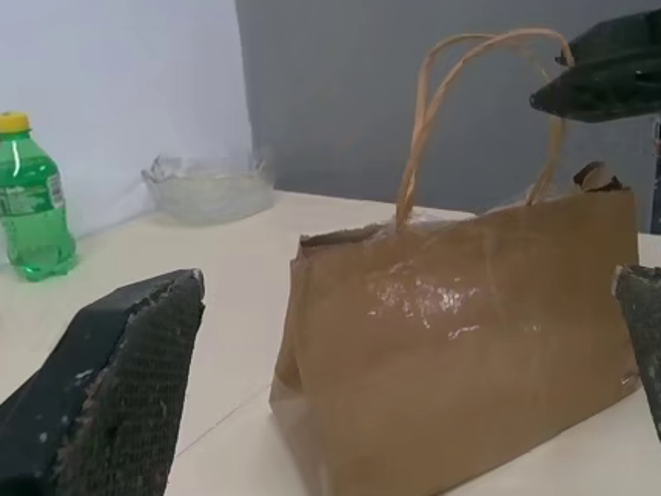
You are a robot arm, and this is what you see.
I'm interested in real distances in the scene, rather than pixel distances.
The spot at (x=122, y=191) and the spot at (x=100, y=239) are 7.8 cm apart.
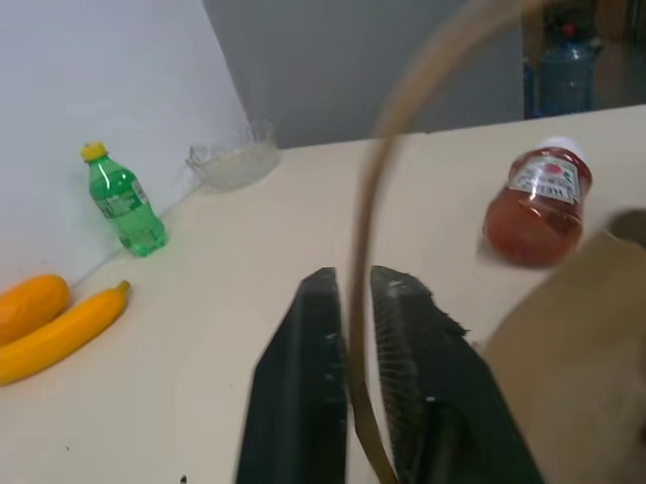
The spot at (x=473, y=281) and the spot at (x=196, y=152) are 57.0 cm apart.
